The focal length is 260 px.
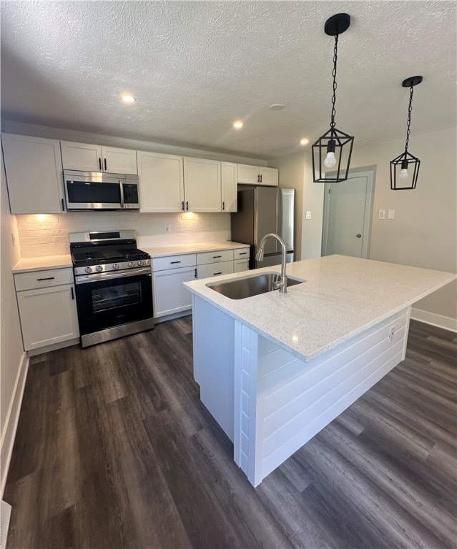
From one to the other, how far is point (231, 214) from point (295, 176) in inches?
47.2

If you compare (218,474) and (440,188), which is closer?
(218,474)

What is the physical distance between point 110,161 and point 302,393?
3018mm

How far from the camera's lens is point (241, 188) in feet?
13.8

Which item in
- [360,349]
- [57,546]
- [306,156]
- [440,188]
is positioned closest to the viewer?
[57,546]

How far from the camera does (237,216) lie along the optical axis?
4.21m

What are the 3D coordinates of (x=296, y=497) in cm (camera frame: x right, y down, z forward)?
(35, 115, 133)

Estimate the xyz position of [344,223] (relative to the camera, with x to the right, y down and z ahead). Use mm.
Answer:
(1928, -851, 4293)

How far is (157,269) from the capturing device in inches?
126

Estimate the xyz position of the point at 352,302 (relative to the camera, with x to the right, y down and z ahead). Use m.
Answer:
(0.68, 0.15, 1.42)

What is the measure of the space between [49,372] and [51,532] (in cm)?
149

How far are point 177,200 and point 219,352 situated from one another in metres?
2.44

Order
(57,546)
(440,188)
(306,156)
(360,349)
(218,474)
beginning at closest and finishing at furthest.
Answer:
(57,546), (218,474), (360,349), (440,188), (306,156)

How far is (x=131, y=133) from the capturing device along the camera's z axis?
3.08 metres

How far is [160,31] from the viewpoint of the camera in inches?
54.3

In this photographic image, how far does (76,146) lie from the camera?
271 centimetres

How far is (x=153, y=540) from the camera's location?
1.15 metres

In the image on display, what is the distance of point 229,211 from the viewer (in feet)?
13.1

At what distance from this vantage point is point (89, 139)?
307cm

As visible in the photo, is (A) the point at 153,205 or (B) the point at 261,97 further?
(A) the point at 153,205

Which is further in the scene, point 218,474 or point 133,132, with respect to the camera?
point 133,132

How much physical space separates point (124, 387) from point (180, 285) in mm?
1513

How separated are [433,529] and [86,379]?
246 centimetres
